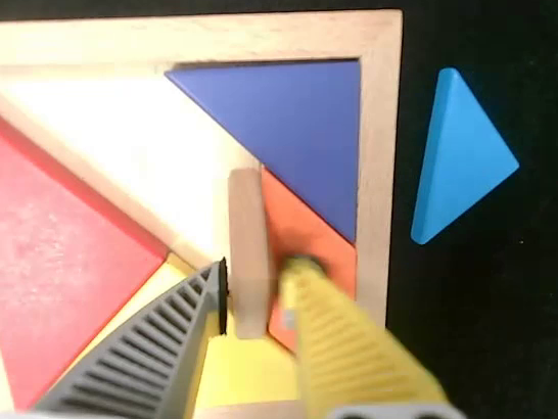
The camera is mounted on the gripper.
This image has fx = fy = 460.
need distance the red triangle at (32, 243) to the dark blue triangle at (287, 119)
Round it. Answer in a sentence. The distance of the red triangle at (32, 243) from the dark blue triangle at (287, 119) is about 7 centimeters.
How far into the scene is the square wooden tray at (381, 119), counting from the camera? Round it. Answer in a sentence. The square wooden tray at (381, 119) lies at roughly 11 centimeters from the camera.
What's the depth to the dark blue triangle at (287, 119)? Round it. Answer in a sentence. The z-distance from the camera to the dark blue triangle at (287, 119) is 11 centimeters.
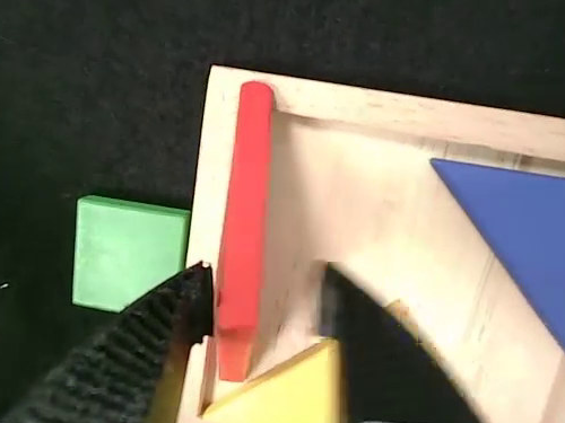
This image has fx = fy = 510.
need distance the wooden tray at (368, 104) to the yellow triangle at (289, 398)
Round it. Answer in a sentence. The distance of the wooden tray at (368, 104) from the yellow triangle at (289, 398) is about 10 centimeters.
How far into the scene is the wooden tray at (368, 104), counting from the camera? Round it. Answer in a sentence. The wooden tray at (368, 104) lies at roughly 14 centimeters from the camera.
What's the depth to the yellow triangle at (289, 398)? Round it. Answer in a sentence. The z-distance from the camera to the yellow triangle at (289, 398) is 17 centimeters.
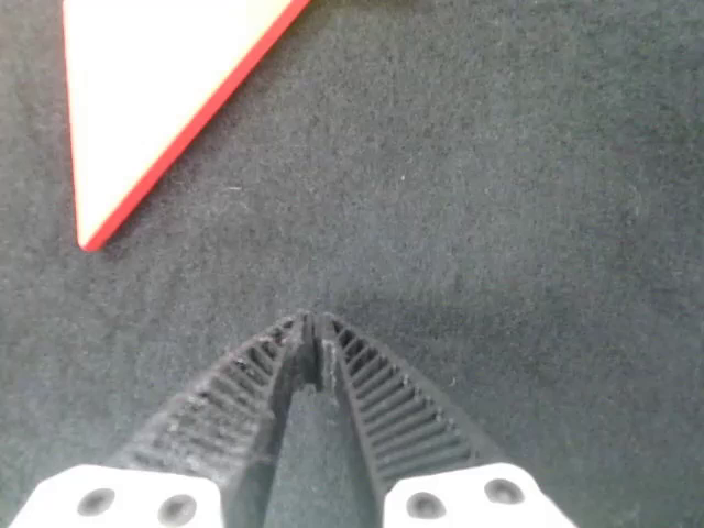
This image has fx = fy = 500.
need distance the spot at (391, 191) to the red triangle at (154, 88)
Round it. Answer in a sentence. The distance of the spot at (391, 191) from the red triangle at (154, 88) is about 7 centimeters.
How far into the scene is the red triangle at (154, 88), counting from the camera? Round it. Answer in a sentence. The red triangle at (154, 88) lies at roughly 13 centimeters from the camera.
What's the depth to the spot at (197, 396)? Round it. Answer in a sentence. The z-distance from the camera to the spot at (197, 396) is 9 centimeters.
